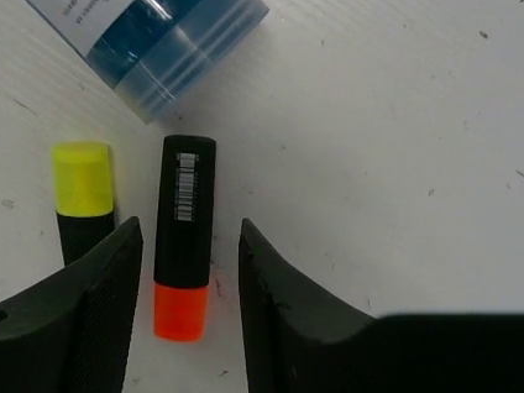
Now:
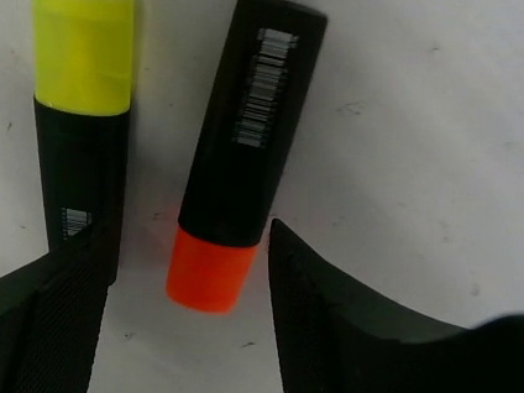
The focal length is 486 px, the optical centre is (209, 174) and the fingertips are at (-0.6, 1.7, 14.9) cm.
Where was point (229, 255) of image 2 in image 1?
[190, 294]
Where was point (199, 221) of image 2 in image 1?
[167, 275]
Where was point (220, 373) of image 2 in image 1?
out of view
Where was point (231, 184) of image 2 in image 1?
[180, 246]
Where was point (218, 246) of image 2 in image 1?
[182, 290]
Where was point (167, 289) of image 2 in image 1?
[155, 331]
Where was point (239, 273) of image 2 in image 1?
[200, 307]
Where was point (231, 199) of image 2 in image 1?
[182, 256]
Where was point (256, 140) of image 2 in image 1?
[188, 216]
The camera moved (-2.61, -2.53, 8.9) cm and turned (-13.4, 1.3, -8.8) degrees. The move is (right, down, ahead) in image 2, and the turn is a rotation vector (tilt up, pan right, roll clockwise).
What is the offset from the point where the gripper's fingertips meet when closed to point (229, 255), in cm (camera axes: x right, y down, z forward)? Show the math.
Match in image 1: (190, 294)
Lens distortion: small
Corrected for the turn = (190, 294) rotated by (13.4, -1.3, 8.8) degrees = (171, 174)
Disparity in y = 174 - 255 = -81 px
Pixels from centre = 174 - 174 = 0 px
Depth = (focal length * move down - pixels from centre * move ahead) / disparity = (486 * (-2.53) - 0 * 8.9) / (-81) = (-1229.58 - 0) / (-81) = -1229.58 / (-81) = 15.2 cm
Right of the camera = (x - centre x) * depth / focal length = (229 - 209) * 15.2 / 486 = 0.6 cm
Down from the camera = (y - centre y) * depth / focal length = (255 - 174) * 15.2 / 486 = 2.5 cm
Offset = (right, down, depth) - fingertips = (0.6, 2.5, 15.2) - (-0.6, 1.7, 14.9) = (1.2, 0.8, 0.3) cm
Between the fingers? yes
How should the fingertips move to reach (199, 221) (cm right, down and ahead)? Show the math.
Match in image 1: (167, 275)
Lens distortion: small
Corrected for the turn = (167, 275) rotated by (13.4, -1.3, 8.8) degrees = (151, 152)
Disparity in y = 152 - 221 = -69 px
Pixels from centre = 152 - 174 = -22 px
Depth = (focal length * move down - pixels from centre * move ahead) / disparity = (486 * (-2.53) - (-22) * 8.9) / (-69) = (-1229.58 - (-195.8)) / (-69) = -1033.78 / (-69) = 15.0 cm
Right of the camera = (x - centre x) * depth / focal length = (199 - 209) * 15.0 / 486 = -0.3 cm
Down from the camera = (y - centre y) * depth / focal length = (221 - 174) * 15.0 / 486 = 1.5 cm
Offset = (right, down, depth) - fingertips = (-0.3, 1.5, 15.0) - (-0.6, 1.7, 14.9) = (0.3, -0.2, 0.1) cm
Between the fingers? yes
